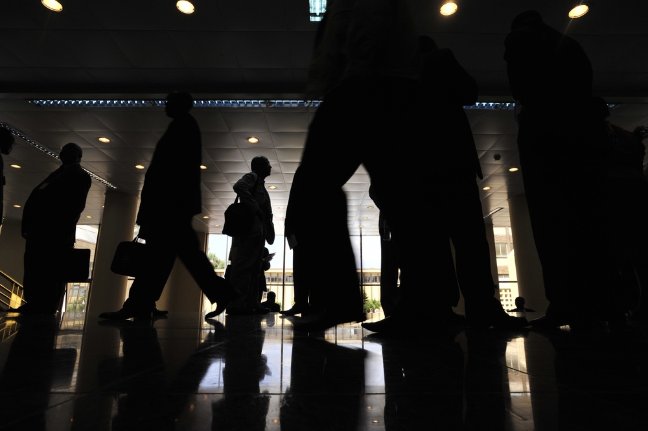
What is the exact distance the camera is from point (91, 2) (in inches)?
153

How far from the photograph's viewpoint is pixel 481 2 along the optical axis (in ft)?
12.9

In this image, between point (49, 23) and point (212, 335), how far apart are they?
4.66m

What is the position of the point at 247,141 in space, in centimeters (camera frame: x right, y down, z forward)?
(-145, -140, 714)

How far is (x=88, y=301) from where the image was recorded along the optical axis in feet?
36.5

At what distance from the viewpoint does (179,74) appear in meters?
5.14

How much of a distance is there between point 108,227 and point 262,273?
6592 millimetres

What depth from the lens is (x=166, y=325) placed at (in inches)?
69.5

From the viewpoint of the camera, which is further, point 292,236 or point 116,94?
point 116,94

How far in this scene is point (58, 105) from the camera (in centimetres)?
582

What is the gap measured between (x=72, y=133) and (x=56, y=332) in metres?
6.76

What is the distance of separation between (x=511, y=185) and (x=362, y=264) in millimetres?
8866

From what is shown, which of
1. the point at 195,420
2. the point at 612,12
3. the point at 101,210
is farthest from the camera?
the point at 101,210

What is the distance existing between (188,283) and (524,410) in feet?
49.7

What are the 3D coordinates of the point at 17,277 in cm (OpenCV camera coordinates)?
(-1150, 231, 1417)

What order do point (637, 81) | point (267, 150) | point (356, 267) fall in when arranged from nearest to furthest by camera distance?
point (356, 267) < point (637, 81) < point (267, 150)

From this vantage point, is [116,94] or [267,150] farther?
[267,150]

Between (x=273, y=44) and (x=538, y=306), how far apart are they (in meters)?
9.01

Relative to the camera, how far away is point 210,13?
410cm

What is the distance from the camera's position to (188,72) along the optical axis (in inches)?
201

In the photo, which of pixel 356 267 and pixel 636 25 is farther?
pixel 636 25

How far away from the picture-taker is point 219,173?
8.80 metres

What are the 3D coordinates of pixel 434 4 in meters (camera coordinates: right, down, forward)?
(1.17, -2.22, 3.98)
